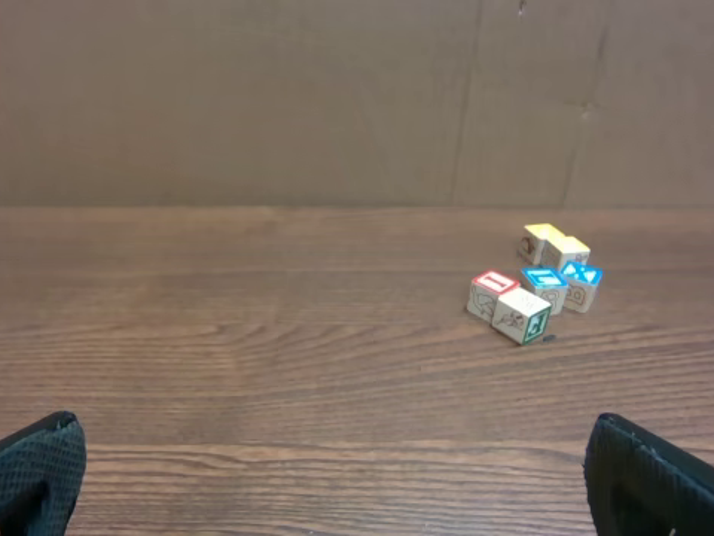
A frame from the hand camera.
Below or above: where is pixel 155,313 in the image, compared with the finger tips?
above
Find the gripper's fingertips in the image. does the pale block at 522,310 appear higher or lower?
higher
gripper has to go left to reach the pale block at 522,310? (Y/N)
N
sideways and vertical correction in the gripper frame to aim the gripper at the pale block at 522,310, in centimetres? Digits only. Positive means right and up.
15.1, -12.1
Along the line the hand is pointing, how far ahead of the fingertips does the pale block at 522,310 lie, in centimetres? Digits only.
25.1
